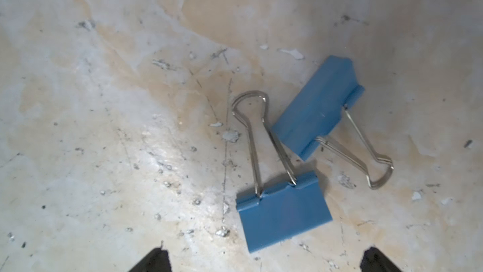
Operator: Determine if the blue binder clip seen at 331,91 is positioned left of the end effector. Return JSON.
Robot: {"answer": false}
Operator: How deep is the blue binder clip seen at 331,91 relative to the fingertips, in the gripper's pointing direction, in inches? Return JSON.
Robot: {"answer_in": 2.0}
